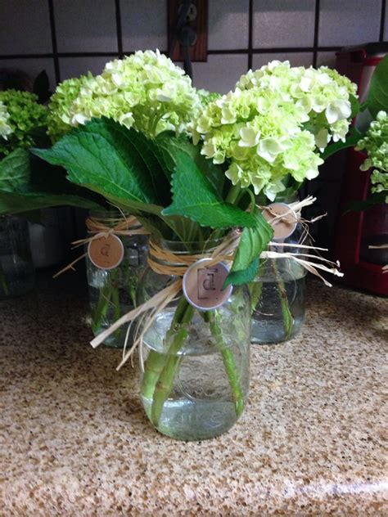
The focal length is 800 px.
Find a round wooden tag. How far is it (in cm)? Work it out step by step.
Location: (206, 285)
Endpoints: (205, 258), (207, 310)
Span in the image = √((207 - 205)² + (310 - 258)²) = 52 px
Real span ≈ 4.4 cm
Distance from the camera = focal length × real span / span in the image = 800 × 4.4 / 52 = 67.7 cm
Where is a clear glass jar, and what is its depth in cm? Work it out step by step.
Location: (195, 361)
Endpoints: (191, 243), (198, 439)
Span in the image = √((198 - 191)² + (439 - 243)²) = 196 px
Real span ≈ 18.2 cm
Distance from the camera = focal length × real span / span in the image = 800 × 18.2 / 196 = 74.3 cm
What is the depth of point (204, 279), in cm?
67.9
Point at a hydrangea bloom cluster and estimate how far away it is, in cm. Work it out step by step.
Location: (275, 123)
Endpoints: (206, 156), (355, 86)
Span in the image = √((355 - 206)² + (156 - 86)²) = 165 px
Real span ≈ 12.8 cm
Distance from the camera = focal length × real span / span in the image = 800 × 12.8 / 165 = 62.1 cm
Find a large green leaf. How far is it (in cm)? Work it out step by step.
Location: (112, 164)
Endpoints: (60, 140), (169, 194)
Span in the image = √((169 - 60)² + (194 - 140)²) = 122 px
Real span ≈ 9.6 cm
Distance from the camera = focal length × real span / span in the image = 800 × 9.6 / 122 = 63.0 cm
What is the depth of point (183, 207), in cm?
58.8
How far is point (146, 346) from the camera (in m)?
0.747
